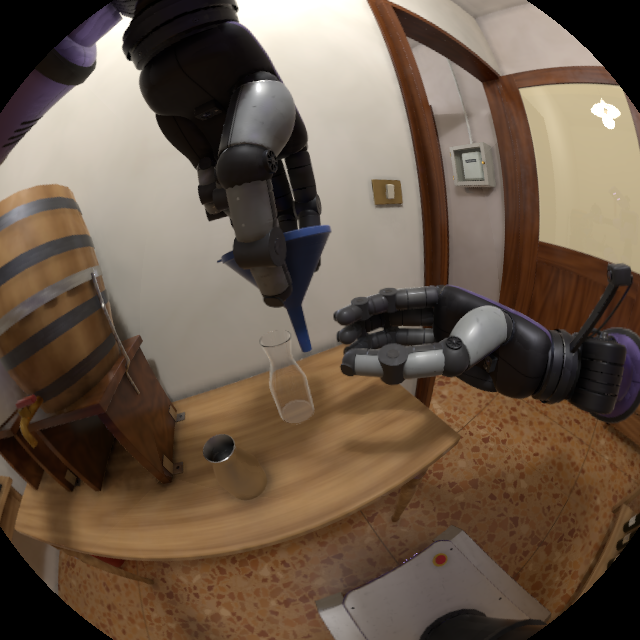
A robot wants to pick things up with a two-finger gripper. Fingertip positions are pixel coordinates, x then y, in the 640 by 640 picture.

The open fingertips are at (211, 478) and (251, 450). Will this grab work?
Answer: Yes

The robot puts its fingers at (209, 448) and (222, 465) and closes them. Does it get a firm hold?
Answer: No

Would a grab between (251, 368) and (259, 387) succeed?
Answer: No

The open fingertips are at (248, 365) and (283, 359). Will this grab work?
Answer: No

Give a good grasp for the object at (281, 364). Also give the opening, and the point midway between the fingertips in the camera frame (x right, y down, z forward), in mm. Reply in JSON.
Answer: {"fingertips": [[263, 360], [298, 354]], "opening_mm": 64, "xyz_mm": [-71, 67, 403]}

